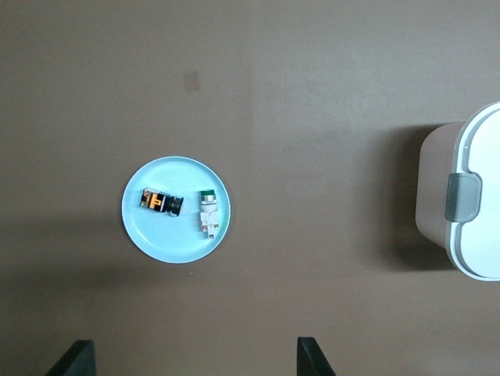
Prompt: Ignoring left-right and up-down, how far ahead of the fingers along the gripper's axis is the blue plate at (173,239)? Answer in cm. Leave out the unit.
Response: 44.1

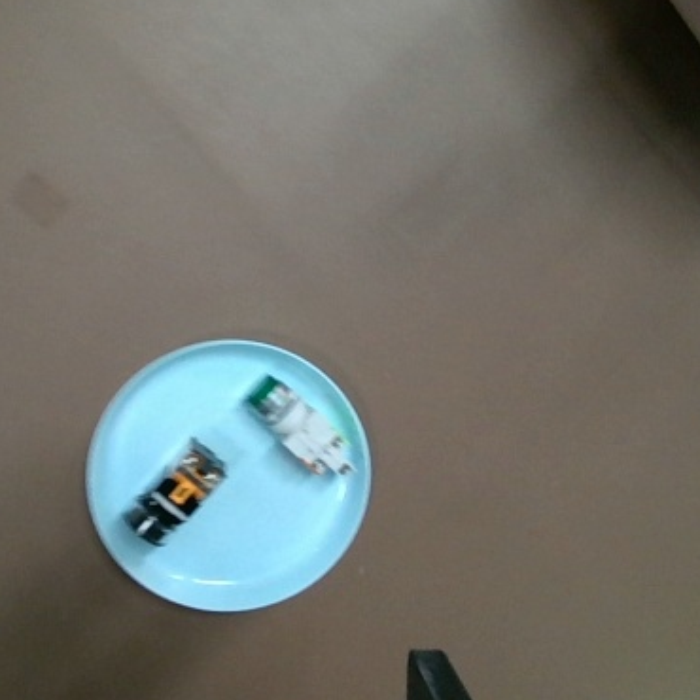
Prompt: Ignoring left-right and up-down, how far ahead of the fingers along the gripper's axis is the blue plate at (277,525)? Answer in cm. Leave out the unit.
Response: 33.5

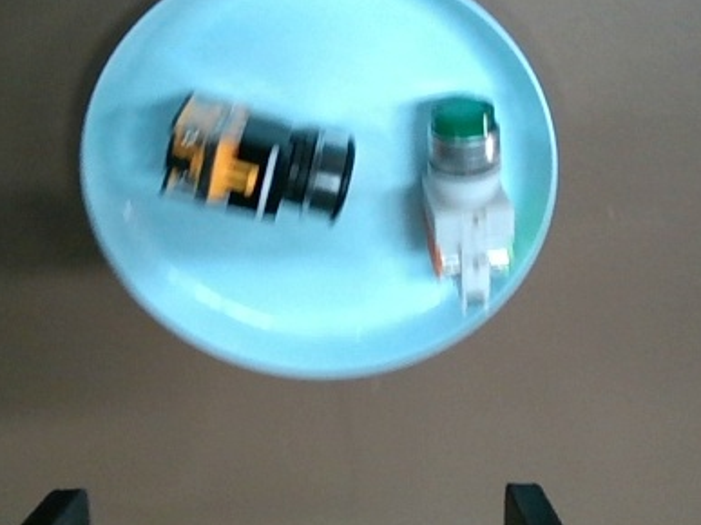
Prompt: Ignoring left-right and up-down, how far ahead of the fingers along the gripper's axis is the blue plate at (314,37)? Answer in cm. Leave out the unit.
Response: 10.5

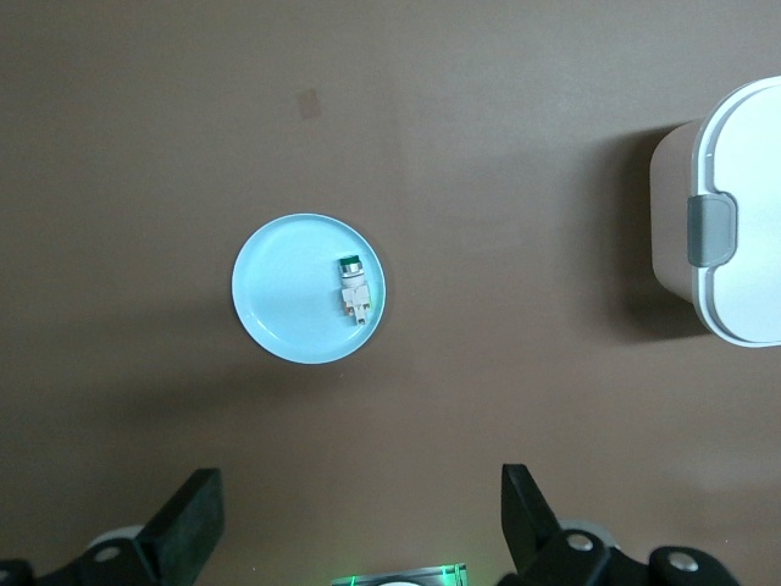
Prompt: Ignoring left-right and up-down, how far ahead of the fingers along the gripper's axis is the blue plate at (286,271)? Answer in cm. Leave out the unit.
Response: 41.8

